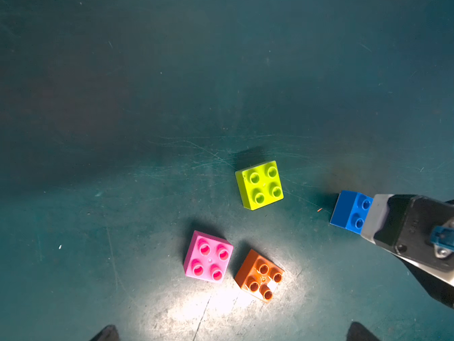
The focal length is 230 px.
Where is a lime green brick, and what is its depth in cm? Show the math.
Position in the image: (259, 185)
Edge pixels: (239, 191), (280, 180)
Apparent size = sqrt((280 - 239)**2 + (191 - 180)**2) = 42 px
True size ~ 3.5 cm
Depth = focal length * true size / apparent size = 230 * 3.5 / 42 = 19.2 cm
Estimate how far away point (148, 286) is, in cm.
18.6
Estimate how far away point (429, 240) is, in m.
0.124
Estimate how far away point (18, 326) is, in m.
0.162
